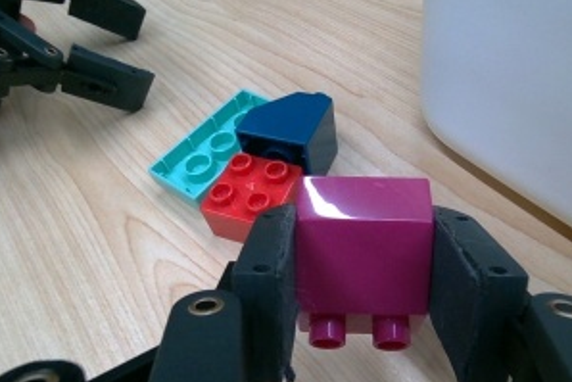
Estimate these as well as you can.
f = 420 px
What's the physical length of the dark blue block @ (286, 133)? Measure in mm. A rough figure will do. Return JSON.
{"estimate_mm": 41}
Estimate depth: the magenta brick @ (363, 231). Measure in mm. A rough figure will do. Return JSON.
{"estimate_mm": 96}
